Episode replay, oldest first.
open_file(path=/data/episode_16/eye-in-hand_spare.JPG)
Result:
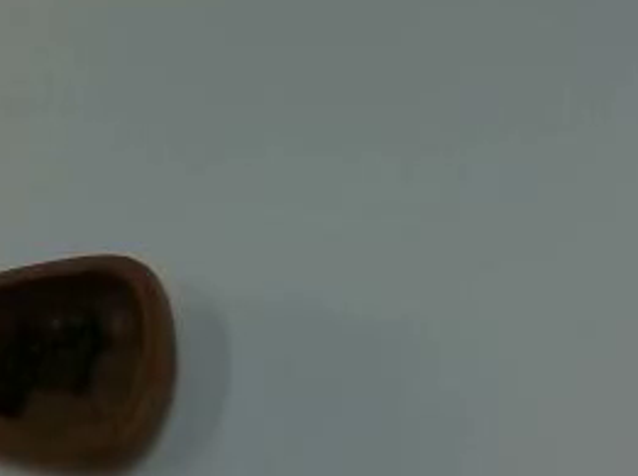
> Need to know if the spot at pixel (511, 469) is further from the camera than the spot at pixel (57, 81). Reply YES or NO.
NO.
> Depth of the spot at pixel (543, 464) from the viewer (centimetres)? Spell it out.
Forty-five centimetres.
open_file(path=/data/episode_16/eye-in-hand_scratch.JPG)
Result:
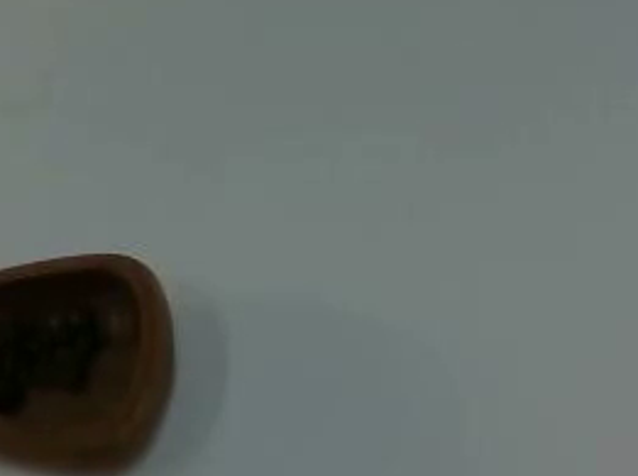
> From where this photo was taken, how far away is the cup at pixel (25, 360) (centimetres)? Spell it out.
Forty-seven centimetres.
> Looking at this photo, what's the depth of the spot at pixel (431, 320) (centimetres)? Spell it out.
Forty-eight centimetres.
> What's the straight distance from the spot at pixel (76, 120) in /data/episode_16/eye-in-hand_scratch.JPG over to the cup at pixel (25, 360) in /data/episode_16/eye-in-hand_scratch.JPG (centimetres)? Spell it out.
Eleven centimetres.
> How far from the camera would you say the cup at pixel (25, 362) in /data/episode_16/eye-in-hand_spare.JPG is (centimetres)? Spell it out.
Forty-seven centimetres.
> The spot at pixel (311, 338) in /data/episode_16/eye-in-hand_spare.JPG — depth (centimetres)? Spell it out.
Forty-eight centimetres.
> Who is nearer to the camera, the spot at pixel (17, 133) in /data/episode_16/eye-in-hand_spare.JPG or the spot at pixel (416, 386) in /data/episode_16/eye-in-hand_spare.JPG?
The spot at pixel (416, 386) in /data/episode_16/eye-in-hand_spare.JPG.
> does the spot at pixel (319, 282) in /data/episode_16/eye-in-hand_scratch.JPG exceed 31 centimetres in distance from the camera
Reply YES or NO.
YES.
